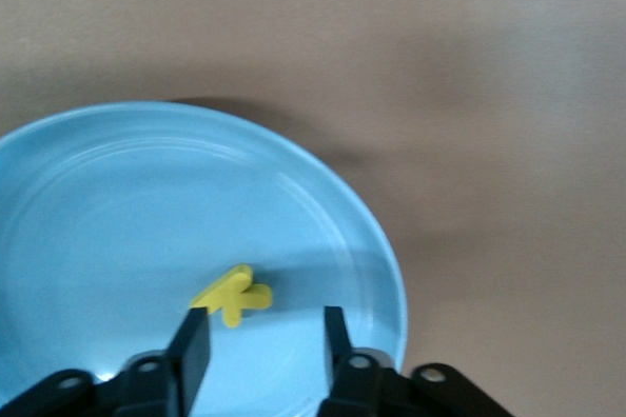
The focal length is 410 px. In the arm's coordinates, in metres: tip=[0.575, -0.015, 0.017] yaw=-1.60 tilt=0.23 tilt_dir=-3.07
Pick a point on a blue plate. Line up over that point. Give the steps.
Blue plate: pixel (78, 222)
Going straight down, the gripper lands at: (267, 305)
Offset right in the image ≈ -0.076 m
Offset up in the image ≈ 0.041 m
Image right, in the arm's axes = (cos(yaw), sin(yaw)) = (cos(-1.60), sin(-1.60)) = (-0.029, -1.000)
Image up, in the arm's axes = (-sin(yaw), cos(yaw)) = (1.000, -0.029)
Move = offset right × image right + offset up × image up = -0.076 × (-0.029, -1.000) + 0.041 × (1.000, -0.029) = (0.043, 0.075) m
Target = tip + move = (0.575, -0.015) + (0.043, 0.075) = (0.618, 0.060) m
Distance to move = √(0.043² + 0.075²) = 0.086 m
Already lined up (within 0.02 m)? 0.086 ≥ 0.02, so no
